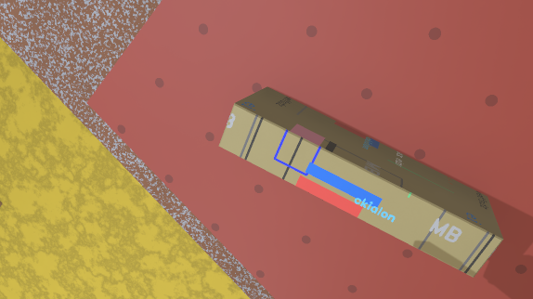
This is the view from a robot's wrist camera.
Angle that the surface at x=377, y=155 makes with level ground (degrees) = 90
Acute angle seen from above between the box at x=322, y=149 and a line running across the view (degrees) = 22
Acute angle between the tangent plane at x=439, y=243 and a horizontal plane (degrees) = 0
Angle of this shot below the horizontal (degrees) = 65
